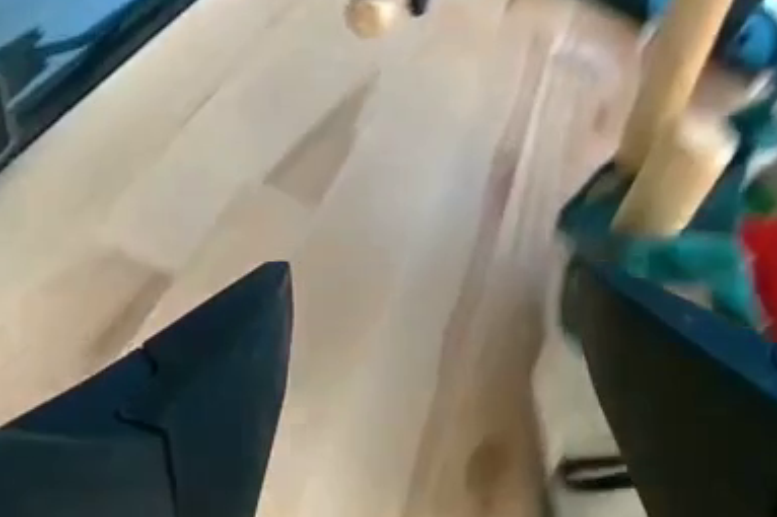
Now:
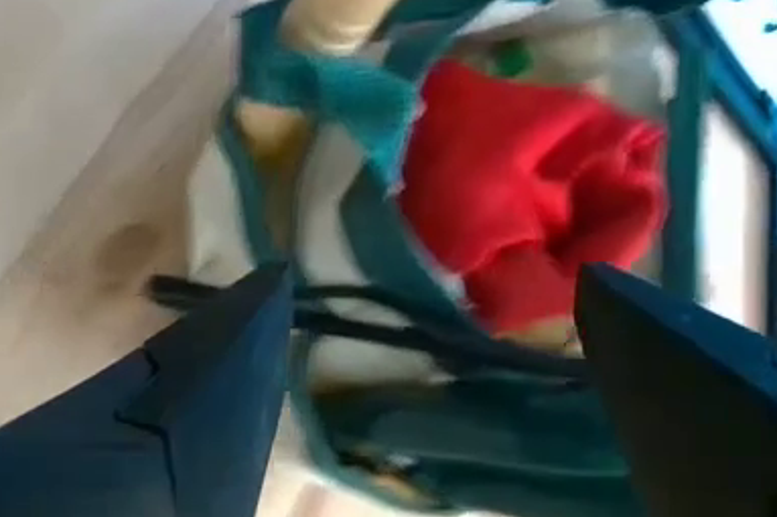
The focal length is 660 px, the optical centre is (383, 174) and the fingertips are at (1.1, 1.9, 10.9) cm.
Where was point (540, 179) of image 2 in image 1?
out of view
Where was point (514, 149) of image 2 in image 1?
out of view
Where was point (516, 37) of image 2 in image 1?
[753, 181]
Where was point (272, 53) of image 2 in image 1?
[630, 244]
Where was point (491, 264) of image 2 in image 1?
out of view
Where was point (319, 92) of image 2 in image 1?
[680, 262]
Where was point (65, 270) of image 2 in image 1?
[446, 499]
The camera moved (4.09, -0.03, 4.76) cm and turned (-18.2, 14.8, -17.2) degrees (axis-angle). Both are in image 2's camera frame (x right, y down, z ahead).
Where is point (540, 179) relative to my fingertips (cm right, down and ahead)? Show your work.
Same point in image 1: out of view, so can't triangulate
Depth by eye ~ 18.3 cm
Right of the camera = (x - centre x) * depth / focal length = (540 - 383) * 18.3 / 660 = 4.4 cm
Down from the camera = (y - centre y) * depth / focal length = (179 - 174) * 18.3 / 660 = 0.1 cm
From the fingertips = (right, down, depth) - fingertips = (4.4, 0.1, 18.3) - (1.1, 1.9, 10.9) = (3.3, -1.8, 7.4) cm
If I closed now, would that point be between the fingertips? no
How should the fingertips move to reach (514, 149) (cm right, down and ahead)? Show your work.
Same point in image 1: out of view, so can't triangulate
Depth by eye ~ 18.0 cm
Right of the camera = (x - centre x) * depth / focal length = (514 - 383) * 18.0 / 660 = 3.6 cm
Down from the camera = (y - centre y) * depth / focal length = (149 - 174) * 18.0 / 660 = -0.7 cm
From the fingertips = (right, down, depth) - fingertips = (3.6, -0.7, 18.0) - (1.1, 1.9, 10.9) = (2.5, -2.6, 7.1) cm
If I closed now, would that point be between the fingertips? no
